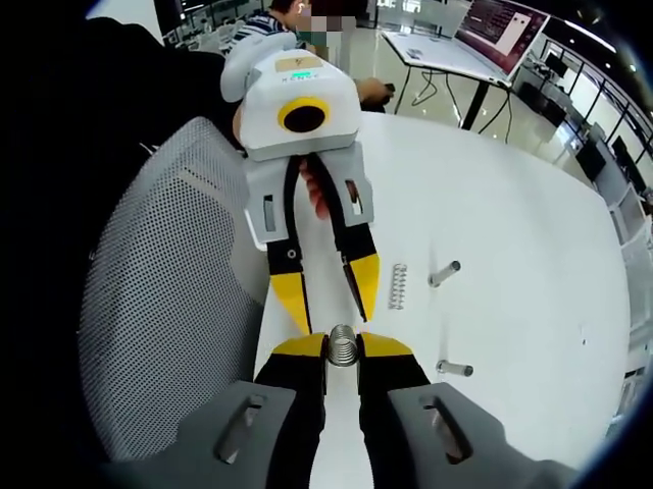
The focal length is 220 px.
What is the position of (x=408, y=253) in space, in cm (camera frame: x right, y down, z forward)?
(9.2, 1.5, 25.8)

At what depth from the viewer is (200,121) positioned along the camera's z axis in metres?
0.156

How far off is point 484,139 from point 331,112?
0.480 metres

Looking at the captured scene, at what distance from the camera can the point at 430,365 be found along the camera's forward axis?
19.5 centimetres

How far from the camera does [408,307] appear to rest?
228mm

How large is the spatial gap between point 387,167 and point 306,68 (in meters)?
0.266

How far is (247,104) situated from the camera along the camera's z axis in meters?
0.084

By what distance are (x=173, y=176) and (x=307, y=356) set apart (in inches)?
7.35

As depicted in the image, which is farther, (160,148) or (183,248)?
(183,248)

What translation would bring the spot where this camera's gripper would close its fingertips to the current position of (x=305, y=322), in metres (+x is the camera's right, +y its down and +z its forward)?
(-0.024, -0.006, 0.014)

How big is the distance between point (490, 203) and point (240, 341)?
0.427m

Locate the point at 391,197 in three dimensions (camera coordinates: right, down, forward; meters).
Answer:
(0.081, -0.063, 0.298)

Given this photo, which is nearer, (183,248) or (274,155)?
(274,155)

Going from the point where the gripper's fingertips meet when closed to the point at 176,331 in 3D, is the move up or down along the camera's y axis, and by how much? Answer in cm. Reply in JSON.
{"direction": "down", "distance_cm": 2.5}

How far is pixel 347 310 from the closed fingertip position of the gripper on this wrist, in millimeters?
106

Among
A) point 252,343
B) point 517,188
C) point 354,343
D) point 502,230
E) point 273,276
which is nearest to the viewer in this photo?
point 354,343

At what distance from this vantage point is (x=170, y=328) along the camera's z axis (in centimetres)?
14.6

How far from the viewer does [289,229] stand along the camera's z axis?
0.141m

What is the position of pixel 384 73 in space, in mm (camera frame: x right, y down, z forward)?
(538, -1827, 1798)

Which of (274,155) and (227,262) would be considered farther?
(227,262)

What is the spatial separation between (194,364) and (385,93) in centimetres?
69.2

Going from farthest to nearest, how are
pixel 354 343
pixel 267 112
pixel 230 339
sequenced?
pixel 230 339
pixel 354 343
pixel 267 112

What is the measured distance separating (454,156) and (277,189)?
35.7 centimetres

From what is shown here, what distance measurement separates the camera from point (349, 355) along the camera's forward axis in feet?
0.343

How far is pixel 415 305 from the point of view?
0.750 ft

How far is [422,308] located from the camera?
227mm

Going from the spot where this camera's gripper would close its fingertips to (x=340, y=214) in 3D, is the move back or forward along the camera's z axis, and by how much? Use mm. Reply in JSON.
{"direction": "forward", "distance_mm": 20}
